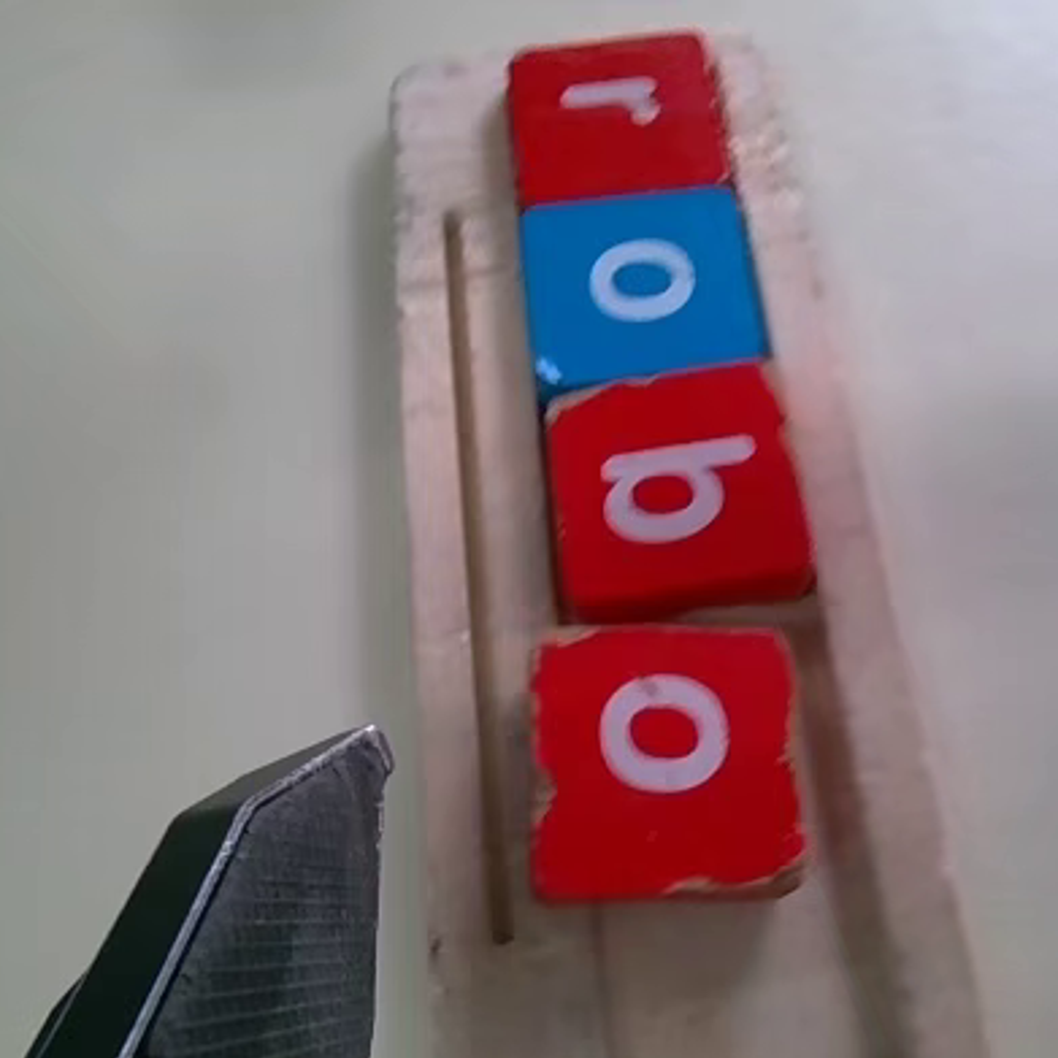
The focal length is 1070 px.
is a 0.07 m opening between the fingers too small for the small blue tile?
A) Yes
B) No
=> B
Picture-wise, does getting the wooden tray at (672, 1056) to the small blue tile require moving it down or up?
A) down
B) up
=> B
